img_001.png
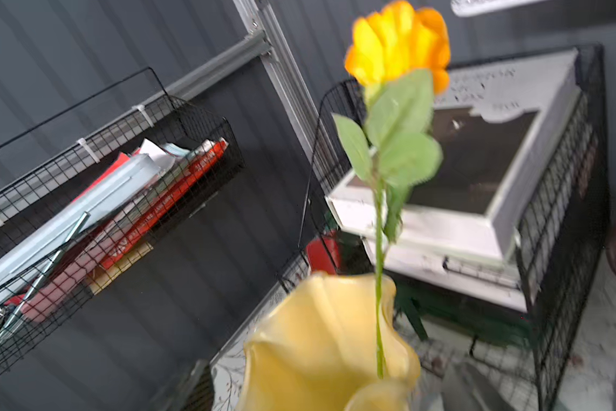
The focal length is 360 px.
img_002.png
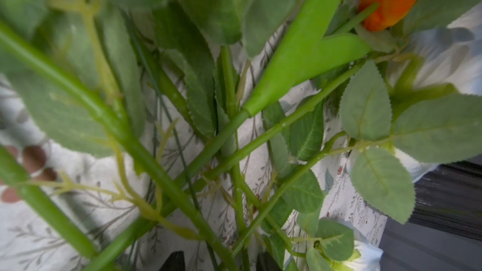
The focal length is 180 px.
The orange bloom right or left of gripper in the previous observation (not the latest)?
right
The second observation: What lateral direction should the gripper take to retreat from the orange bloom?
left
